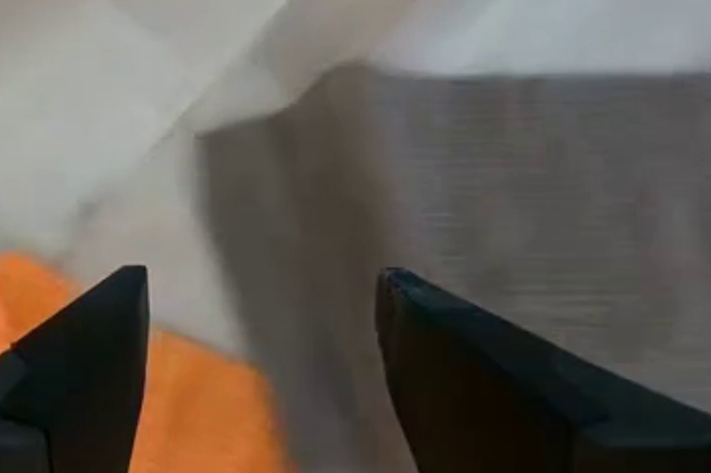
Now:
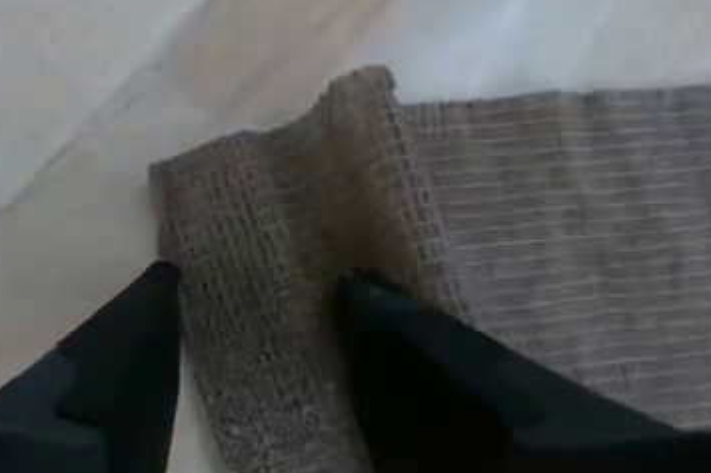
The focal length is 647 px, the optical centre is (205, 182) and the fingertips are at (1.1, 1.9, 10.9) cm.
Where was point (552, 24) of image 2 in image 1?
[523, 23]
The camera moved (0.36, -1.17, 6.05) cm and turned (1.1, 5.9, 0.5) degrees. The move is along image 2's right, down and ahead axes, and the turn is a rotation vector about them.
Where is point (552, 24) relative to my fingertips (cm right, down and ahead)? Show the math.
Match in image 1: (523, 23)
Lens distortion: small
Corrected for the turn = (523, 23) rotated by (-1.1, -5.9, -0.5) degrees = (442, 40)
Parallax in x = 442 - 552 = -110 px
Pixels from centre = 442 - 205 = 237 px
Depth = (focal length × move right - pixels from centre × move ahead) / parallax = (647 × 0.36 - 237 × 6.05) / (-110) = (232.92 - 1433.85) / (-110) = -1200.93 / (-110) = 10.9 cm
Right of the camera = (x - centre x) × depth / focal length = (552 - 205) × 10.9 / 647 = 5.8 cm
Down from the camera = (y - centre y) × depth / focal length = (24 - 182) × 10.9 / 647 = -2.7 cm
From the fingertips = (right, down, depth) - fingertips = (5.8, -2.7, 10.9) - (1.1, 1.9, 10.9) = (4.7, -4.6, 0.0) cm
Would closing now pinch that exact spot? no
